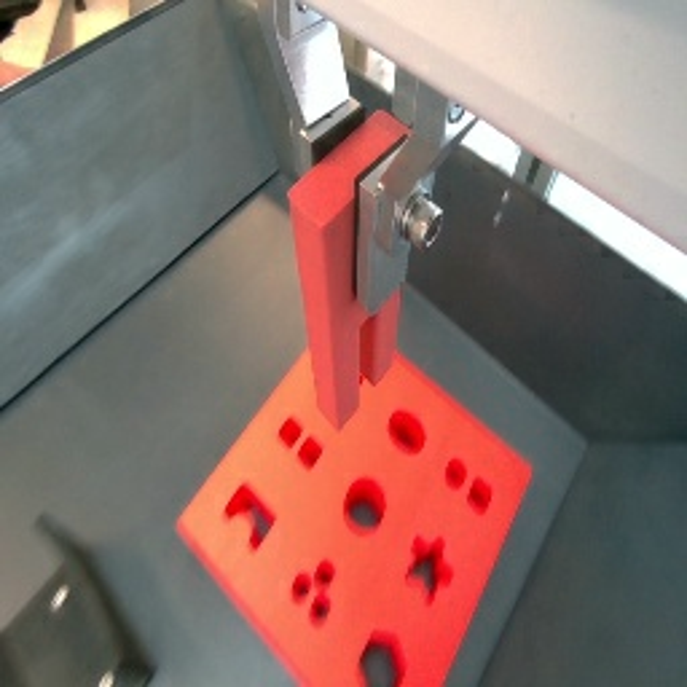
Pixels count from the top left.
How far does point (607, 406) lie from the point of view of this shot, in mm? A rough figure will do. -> 419 mm
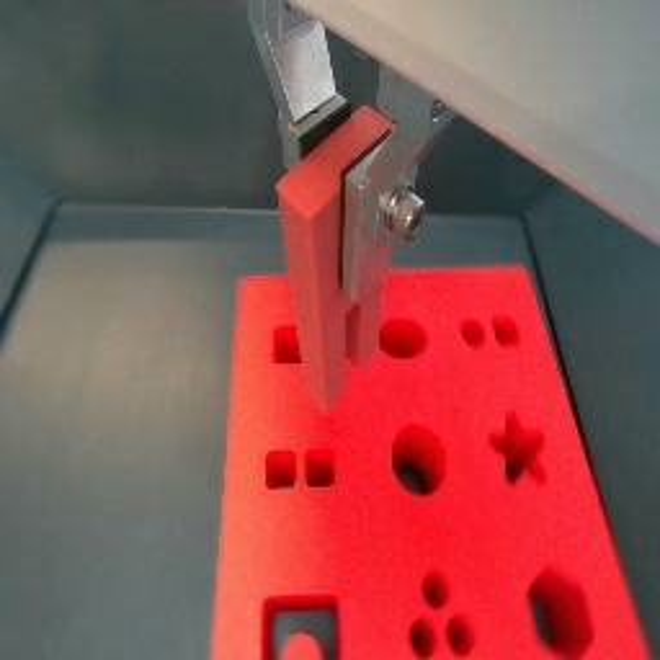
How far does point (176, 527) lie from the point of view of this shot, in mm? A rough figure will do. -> 283 mm
